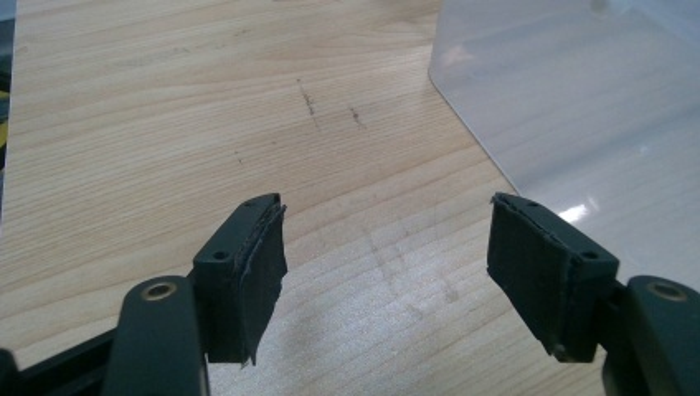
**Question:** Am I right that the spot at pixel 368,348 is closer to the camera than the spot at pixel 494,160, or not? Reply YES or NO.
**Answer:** YES

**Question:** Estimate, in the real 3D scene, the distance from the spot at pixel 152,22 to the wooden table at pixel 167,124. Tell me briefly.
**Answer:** Estimated: 4 inches.

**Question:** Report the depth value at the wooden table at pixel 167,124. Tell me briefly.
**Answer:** Roughly 7 inches.

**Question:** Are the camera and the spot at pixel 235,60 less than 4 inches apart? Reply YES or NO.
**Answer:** NO

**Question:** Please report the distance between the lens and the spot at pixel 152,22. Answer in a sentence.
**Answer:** The spot at pixel 152,22 sits about 9 inches away.

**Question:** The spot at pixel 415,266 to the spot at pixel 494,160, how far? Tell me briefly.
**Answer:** Just about 3 inches.

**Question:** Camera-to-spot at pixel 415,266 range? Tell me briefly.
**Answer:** Close to 6 inches.

